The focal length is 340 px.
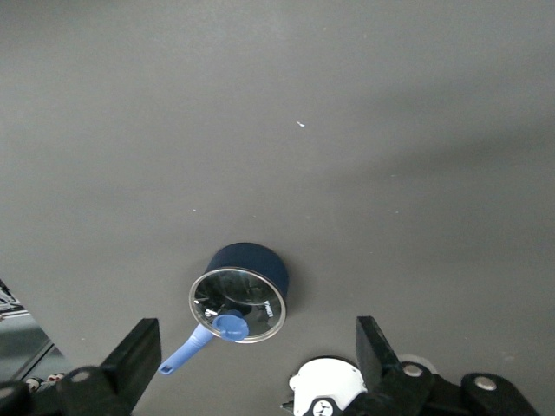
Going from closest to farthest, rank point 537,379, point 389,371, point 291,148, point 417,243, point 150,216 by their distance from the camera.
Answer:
point 389,371 < point 291,148 < point 417,243 < point 150,216 < point 537,379

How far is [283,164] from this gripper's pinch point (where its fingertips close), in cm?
39.2

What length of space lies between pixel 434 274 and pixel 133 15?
24.49 inches

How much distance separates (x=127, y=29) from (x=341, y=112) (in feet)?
1.06

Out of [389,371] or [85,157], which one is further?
[85,157]

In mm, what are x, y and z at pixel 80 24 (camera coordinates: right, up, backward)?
(-284, 266, -473)

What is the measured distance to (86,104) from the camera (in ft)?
1.73

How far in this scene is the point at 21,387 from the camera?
0.335 ft

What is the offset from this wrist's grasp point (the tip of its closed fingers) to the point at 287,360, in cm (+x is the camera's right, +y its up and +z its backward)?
(2.6, -27.1, -58.1)

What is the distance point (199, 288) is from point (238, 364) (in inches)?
12.12

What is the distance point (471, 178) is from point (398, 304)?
268 millimetres

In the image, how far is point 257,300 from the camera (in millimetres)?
567

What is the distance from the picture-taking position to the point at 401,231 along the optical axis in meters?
0.56

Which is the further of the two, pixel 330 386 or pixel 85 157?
pixel 330 386

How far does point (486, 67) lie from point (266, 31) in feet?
0.95

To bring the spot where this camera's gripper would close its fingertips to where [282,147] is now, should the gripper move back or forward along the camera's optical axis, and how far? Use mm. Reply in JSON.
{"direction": "forward", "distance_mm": 354}

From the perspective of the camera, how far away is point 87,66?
50.0 cm

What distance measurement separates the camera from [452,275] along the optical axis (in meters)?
0.58

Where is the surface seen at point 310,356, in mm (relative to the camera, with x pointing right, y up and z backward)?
(67, -316, -729)

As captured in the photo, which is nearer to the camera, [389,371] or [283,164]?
[389,371]

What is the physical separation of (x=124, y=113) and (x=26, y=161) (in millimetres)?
227

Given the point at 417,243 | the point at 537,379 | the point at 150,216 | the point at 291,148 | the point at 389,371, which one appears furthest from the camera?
the point at 537,379

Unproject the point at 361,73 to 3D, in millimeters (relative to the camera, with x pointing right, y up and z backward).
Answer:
(110, 188, -454)

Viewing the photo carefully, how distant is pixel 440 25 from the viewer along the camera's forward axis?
1.366 feet

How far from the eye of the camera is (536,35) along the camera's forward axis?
40.8 cm

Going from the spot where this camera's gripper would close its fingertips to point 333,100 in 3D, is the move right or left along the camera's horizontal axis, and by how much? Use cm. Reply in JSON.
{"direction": "right", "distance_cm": 8.6}

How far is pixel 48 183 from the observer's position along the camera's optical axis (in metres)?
0.61
